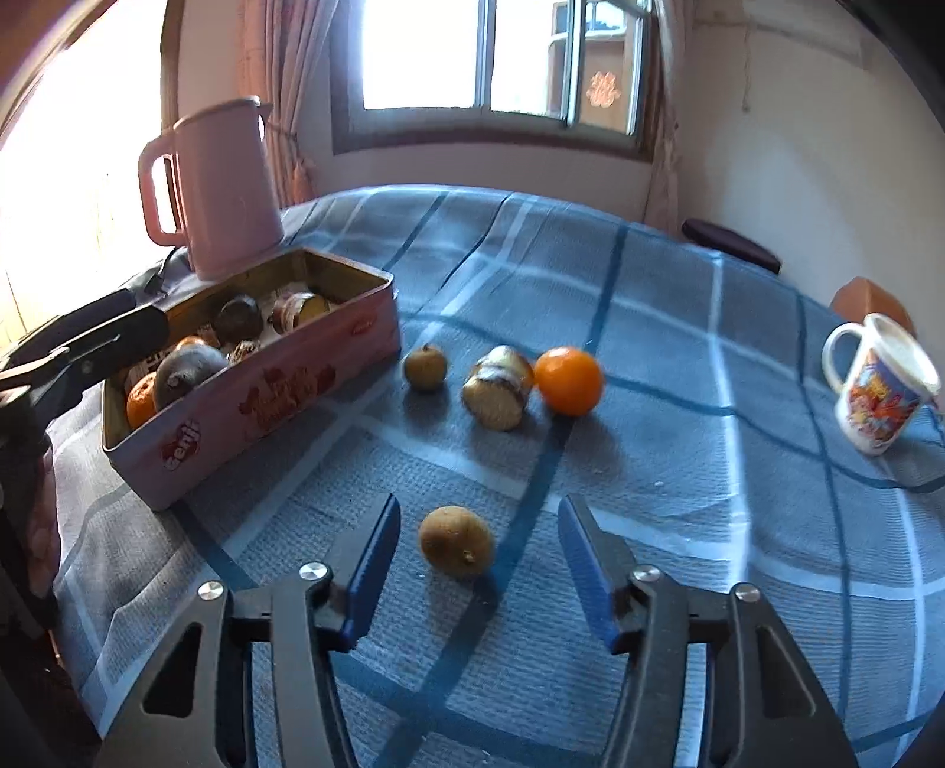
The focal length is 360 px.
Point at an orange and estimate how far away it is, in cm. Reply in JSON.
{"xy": [569, 377], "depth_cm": 17.9}
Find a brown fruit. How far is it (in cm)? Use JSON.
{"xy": [458, 545], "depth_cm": 11.7}
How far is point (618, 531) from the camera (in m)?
0.14
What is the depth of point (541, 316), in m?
0.27
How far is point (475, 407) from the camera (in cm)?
17.6
